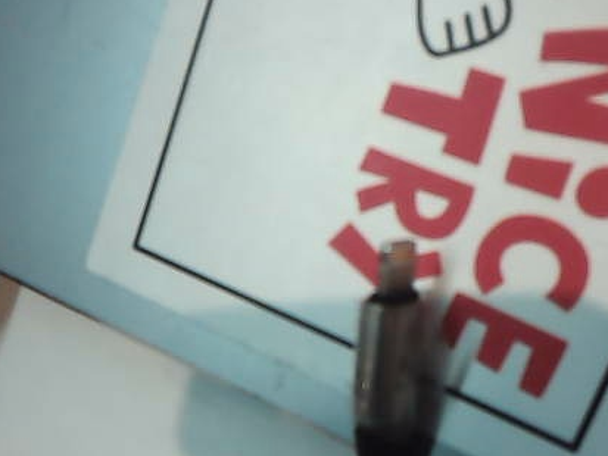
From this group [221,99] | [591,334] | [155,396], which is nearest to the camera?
[591,334]

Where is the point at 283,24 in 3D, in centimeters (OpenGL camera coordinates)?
(-0.3, 3.1, -10.6)

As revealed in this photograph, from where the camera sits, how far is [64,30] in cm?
12.5

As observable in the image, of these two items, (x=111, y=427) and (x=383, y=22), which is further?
(x=111, y=427)

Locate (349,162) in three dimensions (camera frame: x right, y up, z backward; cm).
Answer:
(0.7, 1.0, -10.0)

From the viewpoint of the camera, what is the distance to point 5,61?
0.131 metres

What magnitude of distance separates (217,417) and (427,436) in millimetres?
52

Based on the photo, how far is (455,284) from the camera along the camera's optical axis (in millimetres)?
91

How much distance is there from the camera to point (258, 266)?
0.105 meters

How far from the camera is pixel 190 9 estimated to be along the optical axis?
11.4cm

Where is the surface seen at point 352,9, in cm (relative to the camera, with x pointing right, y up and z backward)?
(0.7, 3.2, -10.1)

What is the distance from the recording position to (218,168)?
0.109 metres

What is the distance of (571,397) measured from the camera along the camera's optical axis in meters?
0.083

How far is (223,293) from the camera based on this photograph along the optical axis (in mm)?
107

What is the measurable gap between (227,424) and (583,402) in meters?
0.070

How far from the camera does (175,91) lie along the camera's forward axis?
11.4 cm

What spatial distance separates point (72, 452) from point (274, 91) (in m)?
0.090

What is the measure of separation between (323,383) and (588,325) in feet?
0.126

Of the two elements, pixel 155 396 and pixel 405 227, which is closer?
pixel 405 227

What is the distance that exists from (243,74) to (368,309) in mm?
46

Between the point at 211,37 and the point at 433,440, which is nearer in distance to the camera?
the point at 433,440

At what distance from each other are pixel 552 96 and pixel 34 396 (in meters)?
0.123

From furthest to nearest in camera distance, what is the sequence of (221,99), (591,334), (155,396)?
(155,396), (221,99), (591,334)
